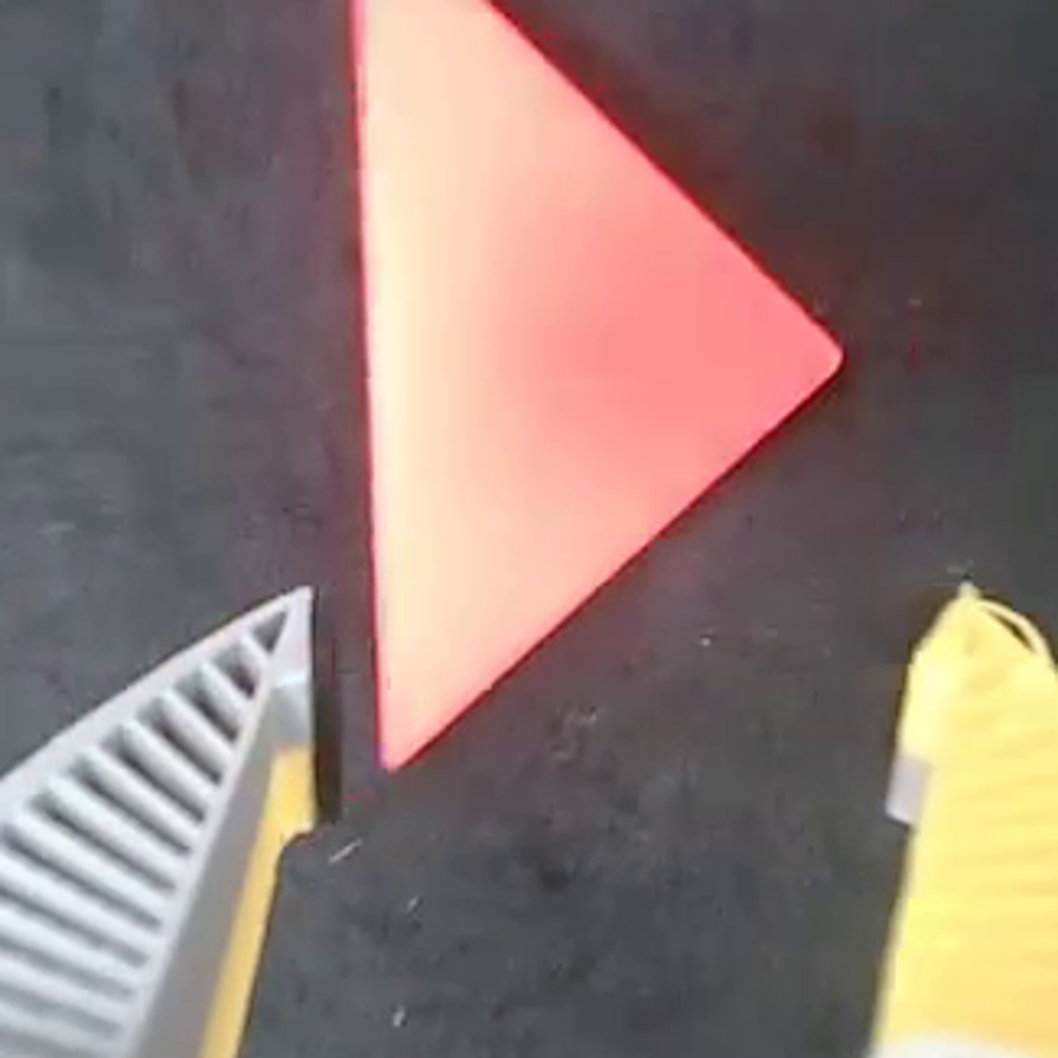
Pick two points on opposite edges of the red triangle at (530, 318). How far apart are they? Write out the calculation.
Physical span ≈ 4.6 cm
Edge pixels: (366, 325), (799, 309)
Span in the image = √((799 - 366)² + (325 - 309)²) = 433 px
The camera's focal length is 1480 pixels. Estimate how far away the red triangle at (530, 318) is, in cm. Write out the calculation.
Distance = focal length · physical span / span in the image = 1480 · 4.6 / 433 = 15.7 cm
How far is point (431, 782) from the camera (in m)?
0.175
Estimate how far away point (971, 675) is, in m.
0.116
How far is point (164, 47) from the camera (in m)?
0.158
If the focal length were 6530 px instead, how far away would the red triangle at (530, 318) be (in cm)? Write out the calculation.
Distance = focal length · physical span / span in the image = 6530 · 4.6 / 433 = 69.4 cm
